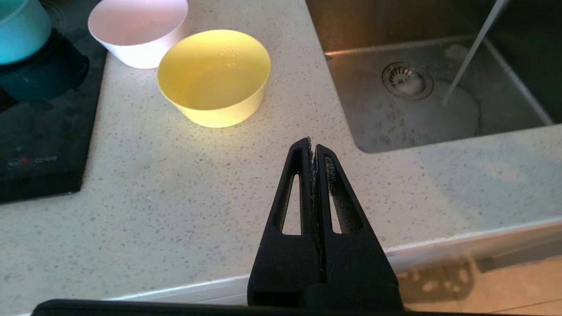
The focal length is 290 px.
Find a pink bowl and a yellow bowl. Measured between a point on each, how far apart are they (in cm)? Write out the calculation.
Pink bowl: at (138, 26), depth ≈ 39.0 cm
Yellow bowl: at (214, 76), depth ≈ 34.9 cm
Offset across the image ≈ 13.9 cm
Depth offset = 39.0 − 34.9 = 4.1 cm
Total distance = √(offset across the image² + depth offset²) = √(13.9² + 4.1²) = 14.5 cm
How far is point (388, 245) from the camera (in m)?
0.257
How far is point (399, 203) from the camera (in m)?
0.273
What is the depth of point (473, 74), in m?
0.664
